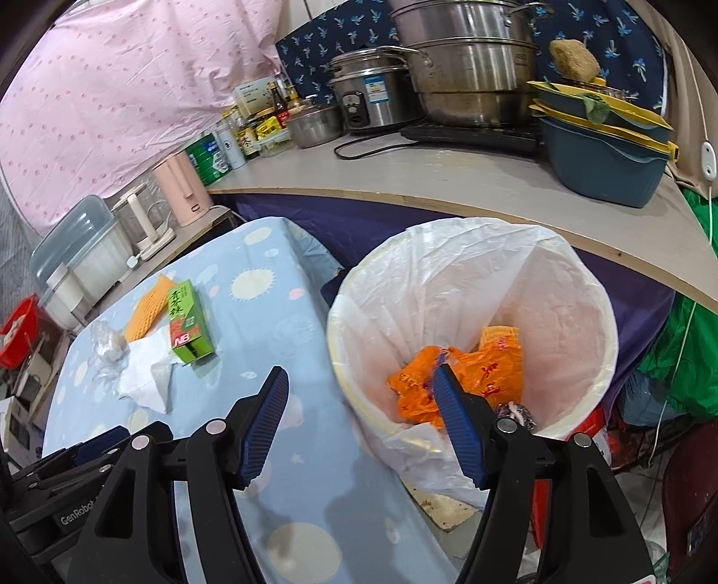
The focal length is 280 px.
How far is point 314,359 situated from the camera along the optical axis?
9.84 inches

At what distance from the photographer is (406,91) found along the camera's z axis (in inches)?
22.55

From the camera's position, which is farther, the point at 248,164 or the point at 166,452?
the point at 248,164

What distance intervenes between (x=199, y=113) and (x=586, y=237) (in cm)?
125.9

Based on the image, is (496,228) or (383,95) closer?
(496,228)

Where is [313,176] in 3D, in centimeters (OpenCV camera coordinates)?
(-9.4, -24.8, 50.8)

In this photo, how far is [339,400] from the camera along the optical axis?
0.710 ft

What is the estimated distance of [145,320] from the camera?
0.329 m

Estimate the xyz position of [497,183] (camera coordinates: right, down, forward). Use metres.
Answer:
(0.188, -0.163, 0.324)

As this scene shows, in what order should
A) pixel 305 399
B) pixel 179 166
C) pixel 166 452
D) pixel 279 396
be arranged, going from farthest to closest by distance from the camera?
pixel 179 166
pixel 305 399
pixel 279 396
pixel 166 452

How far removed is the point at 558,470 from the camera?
0.184 ft

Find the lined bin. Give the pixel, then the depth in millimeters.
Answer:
(471, 279), 311 millimeters

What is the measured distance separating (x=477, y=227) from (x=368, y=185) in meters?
0.195

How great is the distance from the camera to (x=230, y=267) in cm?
39.1

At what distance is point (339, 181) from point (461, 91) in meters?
0.278

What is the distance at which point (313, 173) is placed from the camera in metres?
0.530

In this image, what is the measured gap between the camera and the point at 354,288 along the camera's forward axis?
264 millimetres

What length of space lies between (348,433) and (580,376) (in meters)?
0.200
